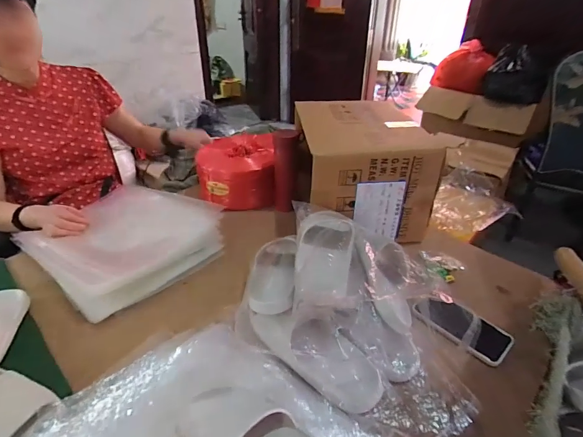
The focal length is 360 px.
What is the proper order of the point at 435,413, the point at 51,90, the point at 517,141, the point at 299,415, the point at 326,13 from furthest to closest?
the point at 326,13
the point at 517,141
the point at 51,90
the point at 435,413
the point at 299,415

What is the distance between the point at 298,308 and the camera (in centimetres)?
56.0

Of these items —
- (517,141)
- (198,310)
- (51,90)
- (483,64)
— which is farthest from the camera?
(483,64)

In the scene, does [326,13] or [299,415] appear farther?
[326,13]

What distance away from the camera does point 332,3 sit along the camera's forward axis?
91.06 inches

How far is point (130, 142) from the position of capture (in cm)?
121.8

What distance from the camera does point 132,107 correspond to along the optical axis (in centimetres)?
230.0

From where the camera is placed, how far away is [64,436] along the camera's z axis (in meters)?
0.455

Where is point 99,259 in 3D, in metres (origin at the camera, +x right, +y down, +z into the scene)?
(-0.378, 0.081, 0.700)

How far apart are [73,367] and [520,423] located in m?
0.679

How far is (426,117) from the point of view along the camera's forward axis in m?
2.132

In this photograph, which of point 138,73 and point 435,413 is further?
point 138,73

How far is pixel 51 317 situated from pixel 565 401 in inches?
33.30

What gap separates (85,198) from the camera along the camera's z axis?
103.2 cm

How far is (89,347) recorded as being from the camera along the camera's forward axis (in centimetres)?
61.4

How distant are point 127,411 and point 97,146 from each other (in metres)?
0.831

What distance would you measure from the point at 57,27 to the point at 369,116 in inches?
78.25

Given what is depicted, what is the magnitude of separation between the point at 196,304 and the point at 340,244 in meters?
0.324

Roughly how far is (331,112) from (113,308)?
0.663 m

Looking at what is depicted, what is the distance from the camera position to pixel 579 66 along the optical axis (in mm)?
1272

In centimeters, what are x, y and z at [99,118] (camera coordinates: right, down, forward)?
(-57.4, -29.8, 106.3)

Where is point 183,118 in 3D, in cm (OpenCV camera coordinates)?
(-70.2, -64.9, 231.3)

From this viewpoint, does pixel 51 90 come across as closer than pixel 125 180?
Yes
